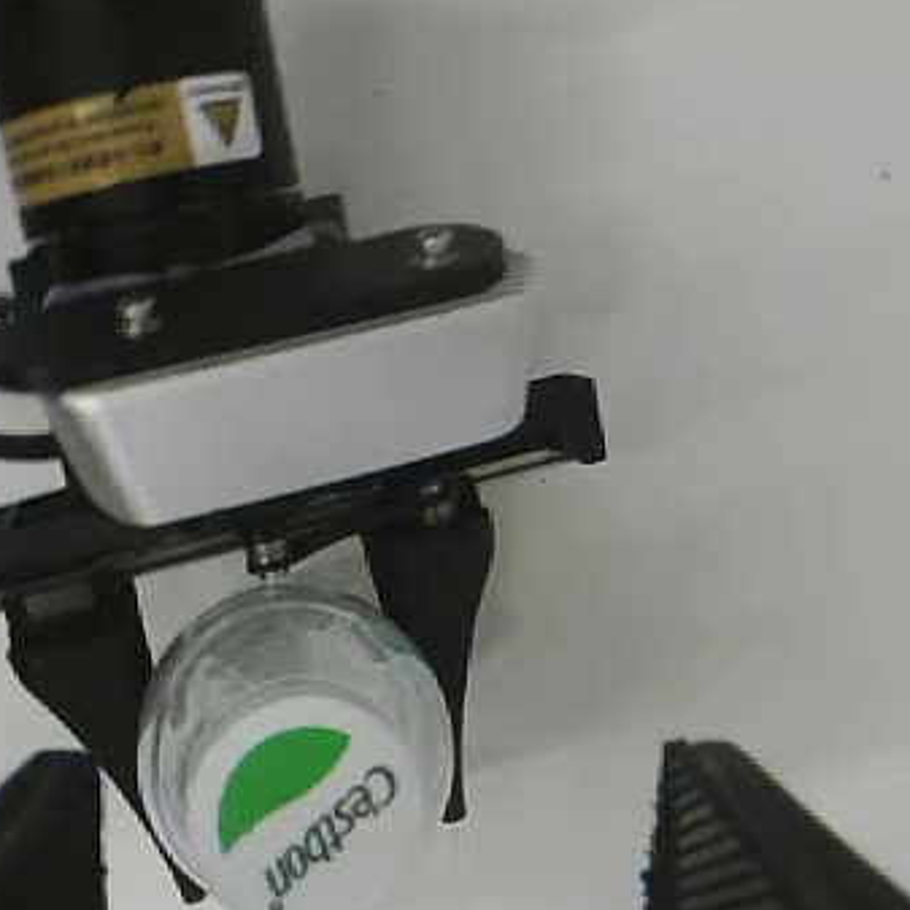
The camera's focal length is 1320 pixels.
To line up with the bottle at column 295, row 716, the gripper must shift left.
The bottle at column 295, row 716 lies ahead of the gripper tips, along the gripper axis, by 0.05 m.
